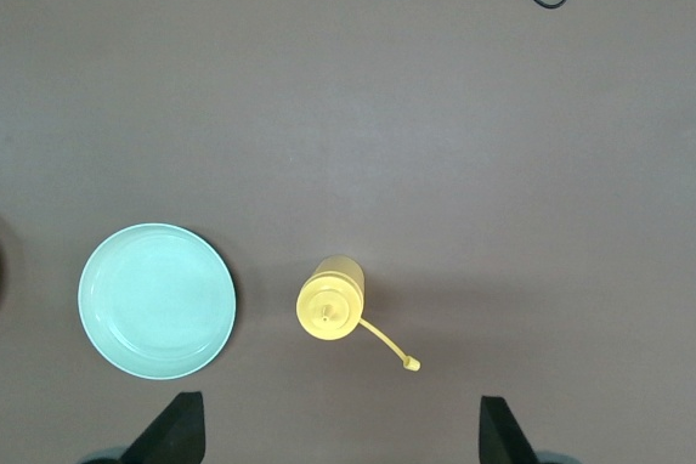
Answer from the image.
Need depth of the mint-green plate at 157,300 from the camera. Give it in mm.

599 millimeters

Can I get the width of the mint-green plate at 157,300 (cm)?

19.6 centimeters

